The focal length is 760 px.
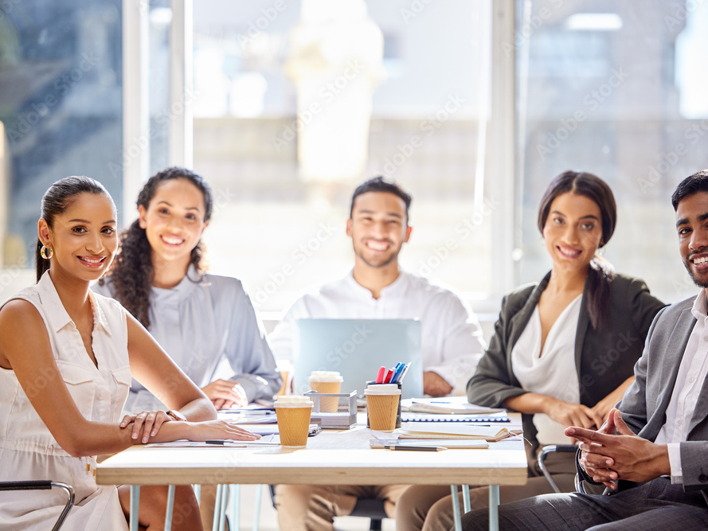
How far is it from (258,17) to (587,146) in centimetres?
196

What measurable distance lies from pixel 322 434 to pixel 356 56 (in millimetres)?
5965

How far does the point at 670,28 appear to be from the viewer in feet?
12.6

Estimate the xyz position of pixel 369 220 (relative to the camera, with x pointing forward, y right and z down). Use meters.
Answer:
(3.26, 0.07, -0.19)

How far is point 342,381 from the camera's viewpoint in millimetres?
2395

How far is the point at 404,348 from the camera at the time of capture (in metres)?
2.54

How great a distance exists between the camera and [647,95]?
3875 millimetres

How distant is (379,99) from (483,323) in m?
4.12

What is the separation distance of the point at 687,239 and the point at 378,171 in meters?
3.27

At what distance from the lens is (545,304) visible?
9.15ft

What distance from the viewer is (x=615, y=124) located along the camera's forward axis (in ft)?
12.8

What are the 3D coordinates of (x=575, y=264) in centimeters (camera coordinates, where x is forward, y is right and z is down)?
(274, 80, 0)

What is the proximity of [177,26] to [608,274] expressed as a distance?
8.97 ft

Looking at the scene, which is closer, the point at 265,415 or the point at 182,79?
the point at 265,415

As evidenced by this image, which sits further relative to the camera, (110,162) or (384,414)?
(110,162)

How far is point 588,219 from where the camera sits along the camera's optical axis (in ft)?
9.08

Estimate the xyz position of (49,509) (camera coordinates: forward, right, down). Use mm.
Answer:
(1778, -709, 568)

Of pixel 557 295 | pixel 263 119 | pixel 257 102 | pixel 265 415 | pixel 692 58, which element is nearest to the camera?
pixel 265 415

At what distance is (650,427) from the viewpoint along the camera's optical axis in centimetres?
200

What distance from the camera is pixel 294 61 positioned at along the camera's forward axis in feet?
24.0

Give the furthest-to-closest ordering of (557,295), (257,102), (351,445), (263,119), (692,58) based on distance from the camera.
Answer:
(263,119) → (257,102) → (692,58) → (557,295) → (351,445)

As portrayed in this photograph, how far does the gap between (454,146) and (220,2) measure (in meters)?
3.70

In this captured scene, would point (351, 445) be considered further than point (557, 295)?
No
